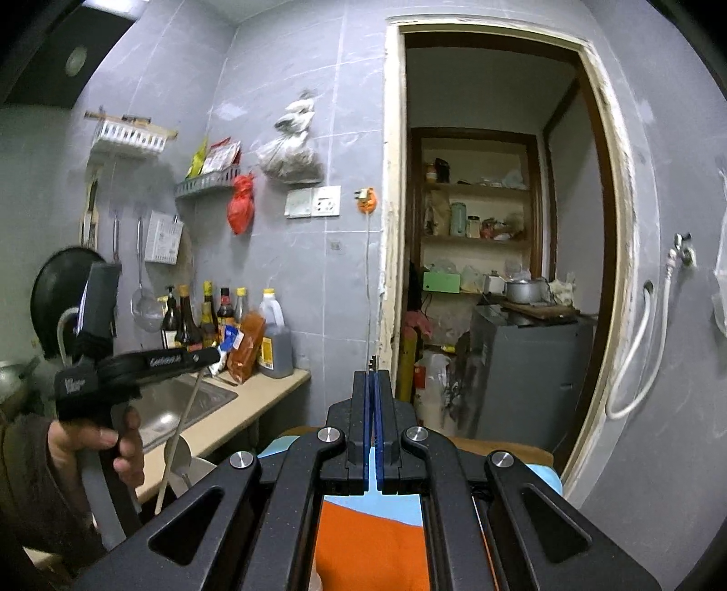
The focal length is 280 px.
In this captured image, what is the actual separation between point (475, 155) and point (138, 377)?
2234 millimetres

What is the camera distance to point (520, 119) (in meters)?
1.458

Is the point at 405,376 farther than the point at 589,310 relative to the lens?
Yes

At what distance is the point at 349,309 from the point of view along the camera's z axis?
0.774 metres

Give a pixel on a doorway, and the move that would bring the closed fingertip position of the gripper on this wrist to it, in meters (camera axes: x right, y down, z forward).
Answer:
(495, 272), offset (0.936, -0.279, 1.719)

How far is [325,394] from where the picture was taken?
0.836 meters

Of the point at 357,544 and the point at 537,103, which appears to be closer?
the point at 357,544

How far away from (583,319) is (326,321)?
3.540 ft

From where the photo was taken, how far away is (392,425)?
0.273 feet

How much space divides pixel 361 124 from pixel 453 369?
4.827 feet

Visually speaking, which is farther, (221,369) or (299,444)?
(221,369)

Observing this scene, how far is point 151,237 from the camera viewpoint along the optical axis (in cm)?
69.1

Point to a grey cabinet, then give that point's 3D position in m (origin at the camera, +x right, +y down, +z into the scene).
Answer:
[523,377], at (0.645, 0.290, 0.989)

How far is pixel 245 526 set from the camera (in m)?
0.047

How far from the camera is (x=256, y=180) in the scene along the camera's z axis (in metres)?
0.797

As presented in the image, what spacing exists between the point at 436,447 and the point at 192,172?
3.391 ft

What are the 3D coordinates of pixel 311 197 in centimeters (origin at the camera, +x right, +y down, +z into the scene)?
(-15.4, -31.1, 74.3)

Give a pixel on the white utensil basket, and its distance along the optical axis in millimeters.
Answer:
(193, 471), 235 millimeters

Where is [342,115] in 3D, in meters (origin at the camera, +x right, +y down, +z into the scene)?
(-0.067, -0.564, 0.685)

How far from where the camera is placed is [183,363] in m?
0.174
